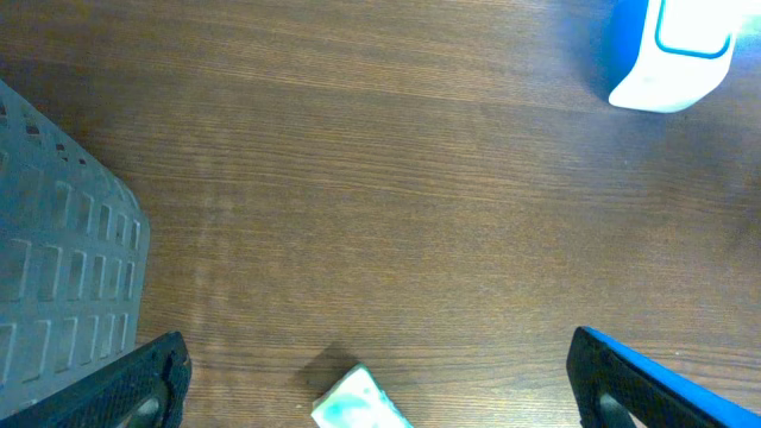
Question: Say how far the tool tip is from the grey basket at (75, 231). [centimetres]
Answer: 21.1 centimeters

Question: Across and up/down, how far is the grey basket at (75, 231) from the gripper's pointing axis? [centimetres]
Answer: left by 17.3 centimeters / down by 3.1 centimeters

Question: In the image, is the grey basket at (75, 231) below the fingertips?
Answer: no

